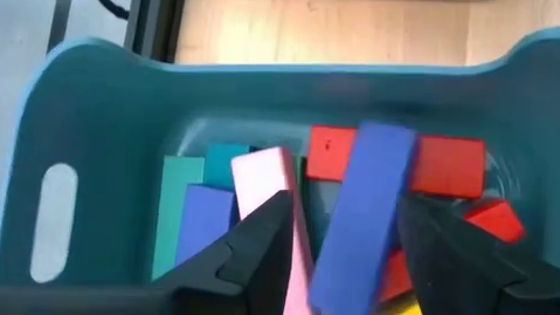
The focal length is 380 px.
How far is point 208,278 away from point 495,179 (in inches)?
5.30

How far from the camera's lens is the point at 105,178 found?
6.90 inches

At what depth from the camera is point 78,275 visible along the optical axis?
16.8 cm

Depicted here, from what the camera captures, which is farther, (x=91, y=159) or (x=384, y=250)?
(x=91, y=159)

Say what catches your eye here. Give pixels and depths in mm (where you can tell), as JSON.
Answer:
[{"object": "long blue bar", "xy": [365, 219], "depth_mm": 142}, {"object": "pink bar", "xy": [271, 184]}, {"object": "teal tray", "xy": [289, 96], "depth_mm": 164}]

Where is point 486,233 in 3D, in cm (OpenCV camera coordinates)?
(4.2, 1.5, 7.3)

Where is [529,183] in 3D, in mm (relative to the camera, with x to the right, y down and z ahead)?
(100, 10, 142)

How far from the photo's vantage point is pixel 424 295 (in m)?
0.086

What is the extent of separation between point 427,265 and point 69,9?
161.8 centimetres

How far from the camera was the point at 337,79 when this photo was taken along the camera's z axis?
0.464 feet

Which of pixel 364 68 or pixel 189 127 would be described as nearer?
pixel 364 68

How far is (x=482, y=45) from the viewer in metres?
0.161

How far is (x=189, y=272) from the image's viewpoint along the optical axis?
2.57 inches

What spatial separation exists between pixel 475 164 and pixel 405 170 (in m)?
0.030

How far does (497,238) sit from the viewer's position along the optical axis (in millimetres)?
70

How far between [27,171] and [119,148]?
37 mm

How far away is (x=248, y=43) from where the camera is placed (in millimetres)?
202

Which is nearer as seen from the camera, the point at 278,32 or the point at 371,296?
the point at 371,296
